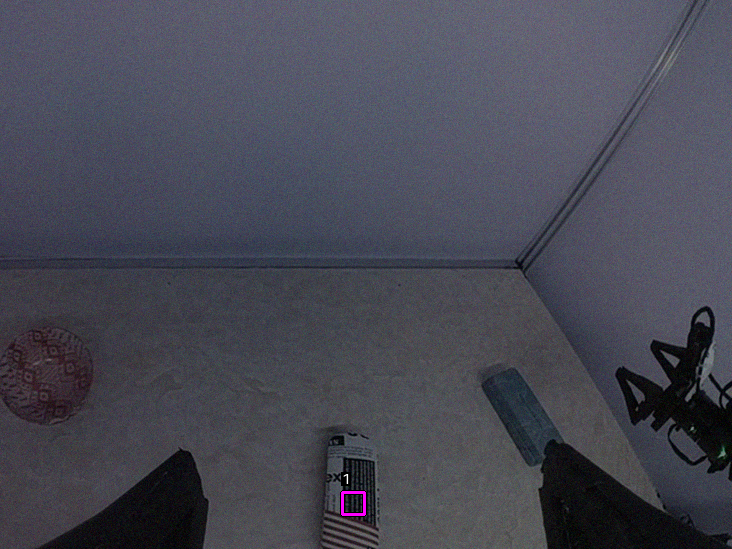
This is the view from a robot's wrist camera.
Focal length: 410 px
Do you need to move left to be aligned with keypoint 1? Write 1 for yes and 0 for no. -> 1
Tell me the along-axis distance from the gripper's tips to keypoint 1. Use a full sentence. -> Keypoint 1 lies ahead of the gripper tips, along the gripper axis, by 0.17 m.
